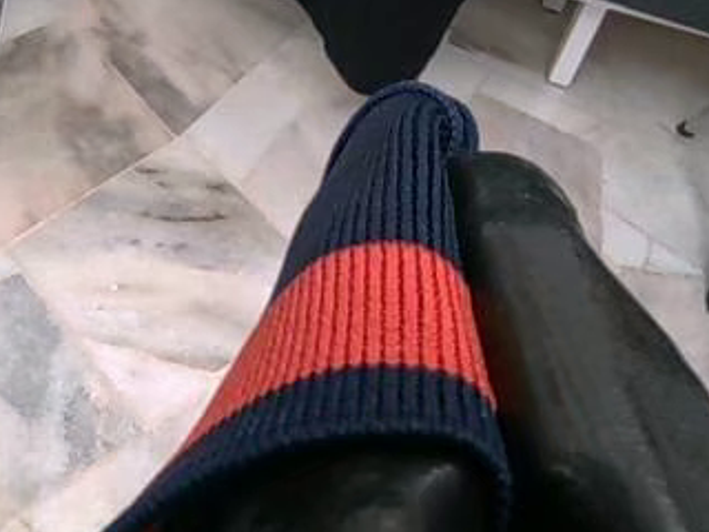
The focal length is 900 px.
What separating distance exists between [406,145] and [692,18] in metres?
1.300

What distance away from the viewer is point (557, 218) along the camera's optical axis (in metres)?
0.084

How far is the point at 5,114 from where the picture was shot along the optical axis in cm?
113.4

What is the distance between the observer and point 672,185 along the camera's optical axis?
1.345 meters

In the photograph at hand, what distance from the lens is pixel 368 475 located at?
2.99 inches

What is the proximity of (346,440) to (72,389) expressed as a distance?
2.960 feet

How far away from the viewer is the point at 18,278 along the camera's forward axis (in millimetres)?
992

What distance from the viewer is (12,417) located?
2.915ft

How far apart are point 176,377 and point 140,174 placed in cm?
29.9

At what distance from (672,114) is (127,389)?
3.238 feet

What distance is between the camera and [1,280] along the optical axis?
3.231 feet

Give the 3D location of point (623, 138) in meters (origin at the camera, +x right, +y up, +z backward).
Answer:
(0.414, 0.195, -1.392)

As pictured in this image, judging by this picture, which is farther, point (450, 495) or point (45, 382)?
point (45, 382)

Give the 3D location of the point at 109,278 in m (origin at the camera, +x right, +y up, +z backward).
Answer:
(-0.280, -0.015, -1.017)

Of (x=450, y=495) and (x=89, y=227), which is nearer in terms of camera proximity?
(x=450, y=495)

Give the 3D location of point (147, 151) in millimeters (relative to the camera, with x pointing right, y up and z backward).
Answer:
(-267, 146, -1148)

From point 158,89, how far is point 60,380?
18.50 inches

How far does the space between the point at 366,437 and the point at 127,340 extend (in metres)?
0.931

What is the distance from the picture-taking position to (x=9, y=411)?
2.929 feet

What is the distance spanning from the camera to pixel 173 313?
1.007 m
